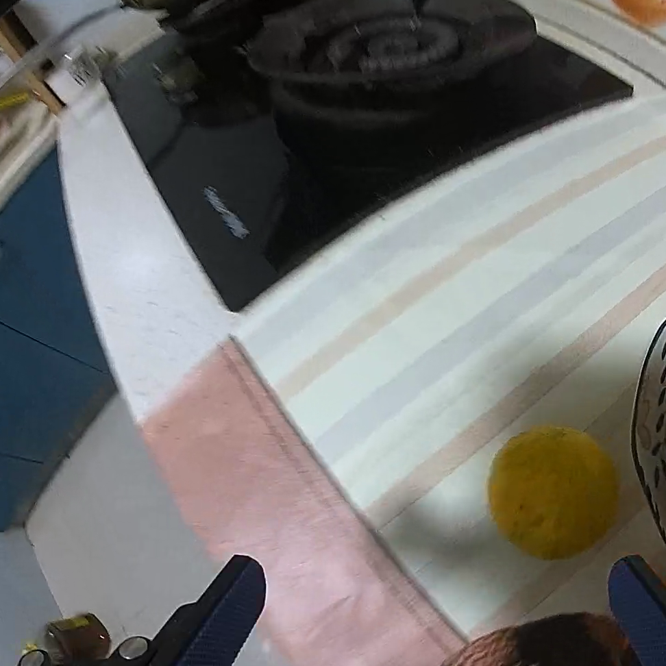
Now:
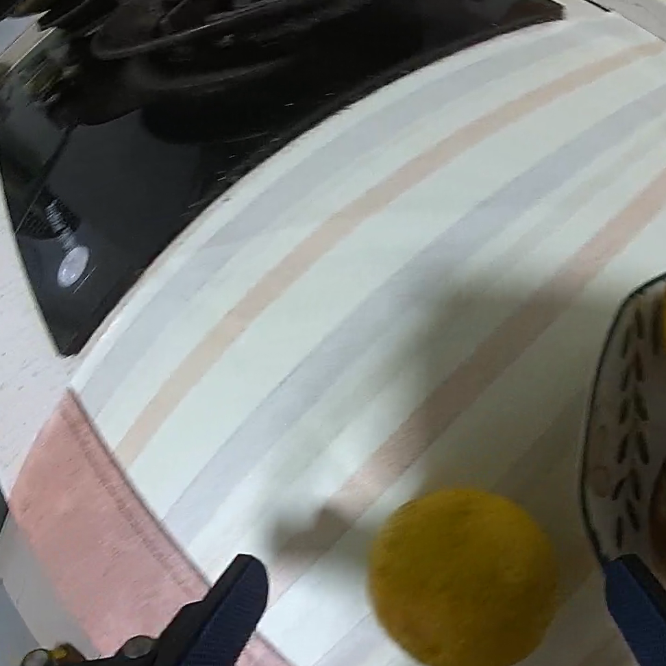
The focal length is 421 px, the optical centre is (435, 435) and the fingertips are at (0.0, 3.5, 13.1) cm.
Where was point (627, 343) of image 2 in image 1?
[665, 351]
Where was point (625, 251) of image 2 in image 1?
out of view
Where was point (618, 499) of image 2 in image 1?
[656, 456]
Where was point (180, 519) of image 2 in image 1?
[328, 444]
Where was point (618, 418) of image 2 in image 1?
[657, 401]
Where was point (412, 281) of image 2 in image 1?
[522, 297]
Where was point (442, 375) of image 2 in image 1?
[540, 362]
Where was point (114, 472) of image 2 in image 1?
[271, 404]
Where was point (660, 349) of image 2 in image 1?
out of view
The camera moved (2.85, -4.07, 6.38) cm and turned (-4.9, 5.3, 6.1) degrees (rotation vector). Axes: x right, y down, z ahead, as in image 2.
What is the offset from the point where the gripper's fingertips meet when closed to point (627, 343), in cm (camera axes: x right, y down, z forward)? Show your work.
Same point in image 1: (665, 351)
Lens distortion: too large to triangulate
Depth ≈ 13.8 cm
Right of the camera ≈ 6.9 cm
Down from the camera ≈ -3.3 cm
From the fingertips = (right, down, depth) - fingertips = (6.9, -3.3, 13.8) - (0.0, 3.5, 13.1) = (6.9, -6.8, 0.7) cm
Would the fingertips close on that exact spot? no
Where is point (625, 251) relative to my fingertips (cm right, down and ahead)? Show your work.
Same point in image 1: out of view, so can't triangulate
Depth ≈ 16.6 cm
Right of the camera ≈ 8.8 cm
Down from the camera ≈ -8.5 cm
From the fingertips = (right, down, depth) - fingertips = (8.8, -8.5, 16.6) - (0.0, 3.5, 13.1) = (8.8, -12.0, 3.5) cm
Would the fingertips close on that exact spot? no
